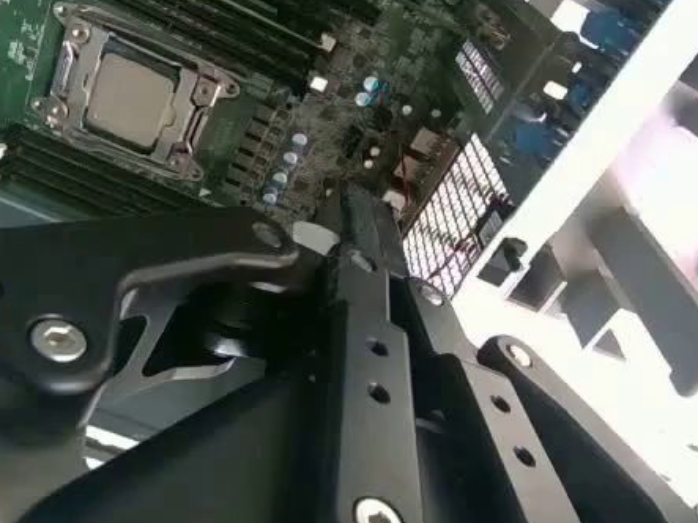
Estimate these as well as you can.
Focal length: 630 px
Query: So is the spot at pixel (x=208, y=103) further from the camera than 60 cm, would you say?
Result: no
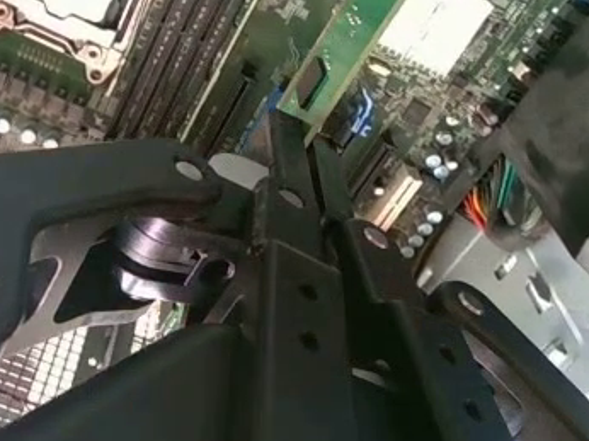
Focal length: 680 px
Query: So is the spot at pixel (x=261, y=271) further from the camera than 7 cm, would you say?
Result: yes
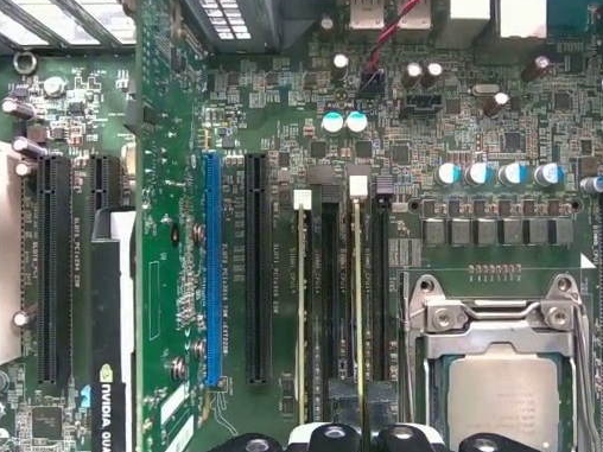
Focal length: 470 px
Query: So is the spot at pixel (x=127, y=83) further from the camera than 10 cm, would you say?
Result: yes
